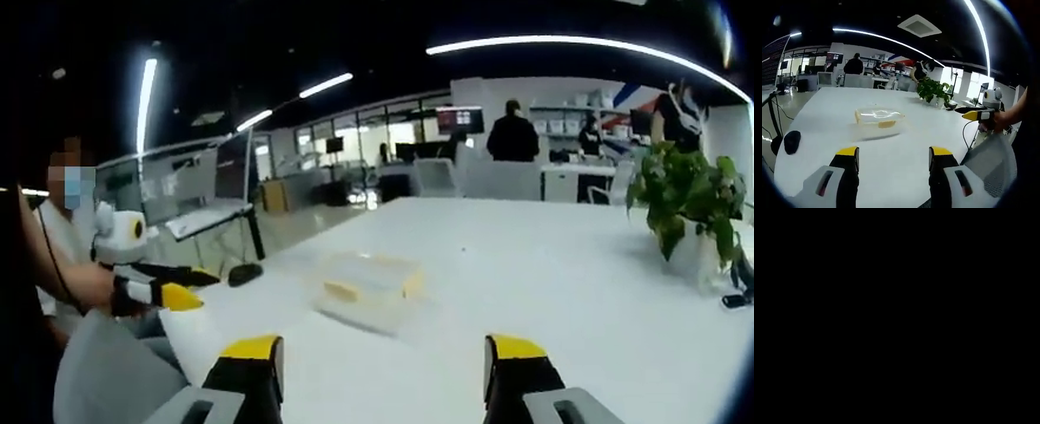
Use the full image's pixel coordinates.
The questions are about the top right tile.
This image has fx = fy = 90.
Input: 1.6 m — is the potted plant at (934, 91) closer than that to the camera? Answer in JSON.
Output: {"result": true}
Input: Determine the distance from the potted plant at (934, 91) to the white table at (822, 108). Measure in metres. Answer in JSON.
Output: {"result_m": 0.908}
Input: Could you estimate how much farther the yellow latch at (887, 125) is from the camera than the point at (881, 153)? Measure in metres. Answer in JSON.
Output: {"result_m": 0.056}
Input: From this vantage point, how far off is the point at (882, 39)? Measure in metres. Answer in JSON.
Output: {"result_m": 4.222}
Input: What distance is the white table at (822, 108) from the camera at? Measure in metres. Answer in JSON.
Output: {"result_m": 0.393}
